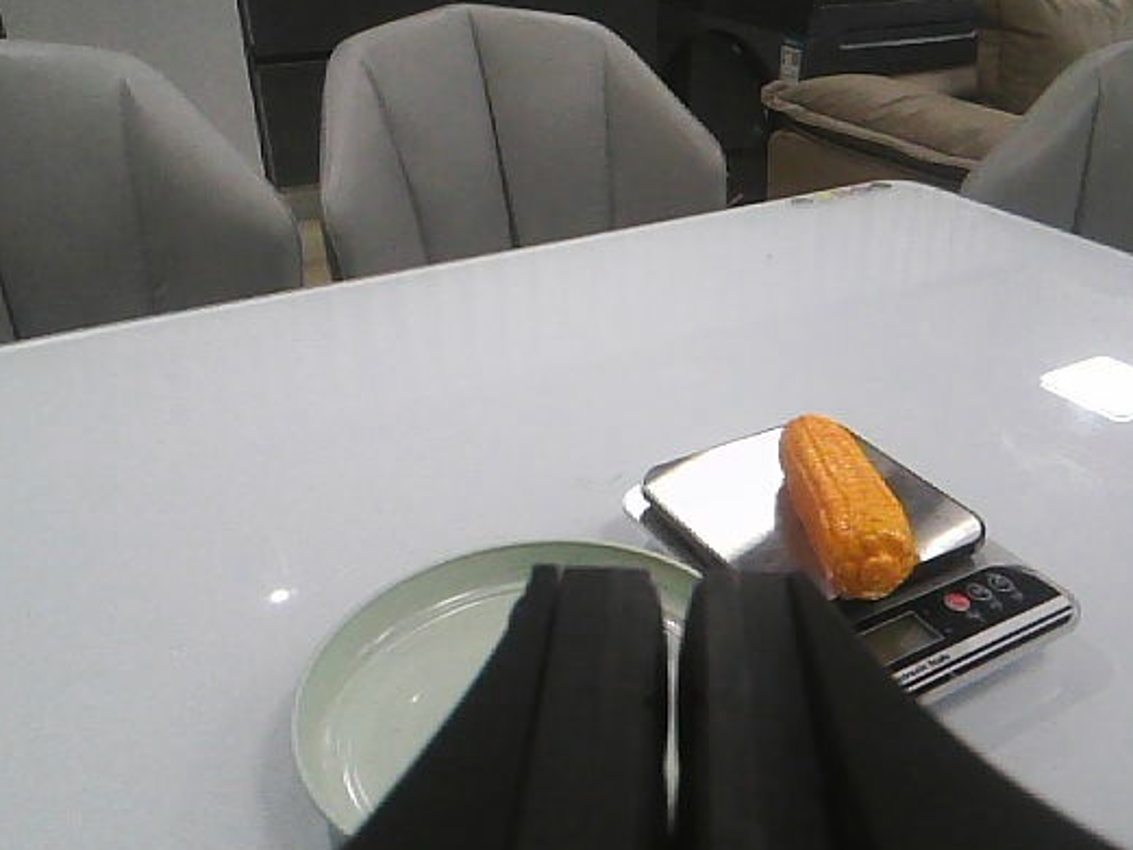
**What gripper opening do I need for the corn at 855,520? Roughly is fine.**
4 cm

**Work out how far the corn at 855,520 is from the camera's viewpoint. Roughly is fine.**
47 cm

